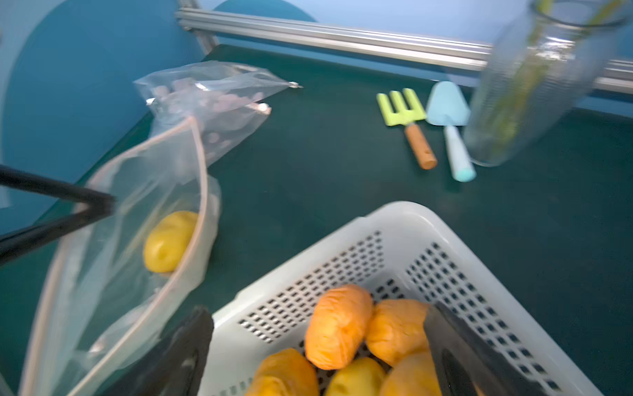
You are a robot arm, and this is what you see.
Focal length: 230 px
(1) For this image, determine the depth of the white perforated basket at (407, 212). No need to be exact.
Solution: 24 cm.
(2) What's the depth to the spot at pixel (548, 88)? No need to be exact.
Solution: 24 cm.
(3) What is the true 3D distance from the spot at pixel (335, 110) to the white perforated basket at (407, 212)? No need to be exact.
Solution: 30 cm.
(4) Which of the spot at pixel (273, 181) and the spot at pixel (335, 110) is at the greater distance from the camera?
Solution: The spot at pixel (335, 110).
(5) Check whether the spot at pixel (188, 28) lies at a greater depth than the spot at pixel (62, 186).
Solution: Yes.
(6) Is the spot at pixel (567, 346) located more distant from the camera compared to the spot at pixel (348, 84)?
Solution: No.
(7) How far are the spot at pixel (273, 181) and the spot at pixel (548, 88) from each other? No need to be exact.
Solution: 37 cm.
